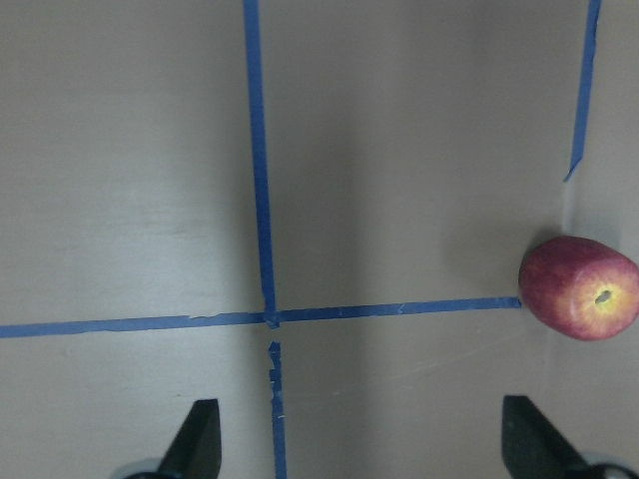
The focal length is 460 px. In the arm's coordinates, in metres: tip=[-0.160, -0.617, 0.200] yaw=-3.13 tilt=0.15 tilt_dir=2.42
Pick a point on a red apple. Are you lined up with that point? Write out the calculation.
Red apple: pixel (577, 283)
Where the gripper would land: (311, 262)
Offset right in the picture: about 0.179 m
Offset up in the picture: about -0.009 m
Picture right, in the arm's axes = (cos(yaw), sin(yaw)) = (cos(-3.13), sin(-3.13)) = (-1.000, -0.012)
Picture up, in the arm's axes = (-sin(yaw), cos(yaw)) = (0.012, -1.000)
Move = offset right * picture right + offset up * picture up = 0.179 * (-1.000, -0.012) + (-0.009) * (0.012, -1.000) = (-0.179, 0.007) m
New position = tip + move = (-0.160, -0.617) + (-0.179, 0.007) = (-0.339, -0.610) m
Distance to move = sqrt((-0.179)^2 + 0.007^2) = 0.179 m
Lined up (within 0.02 m)? 0.179 >= 0.02, so no
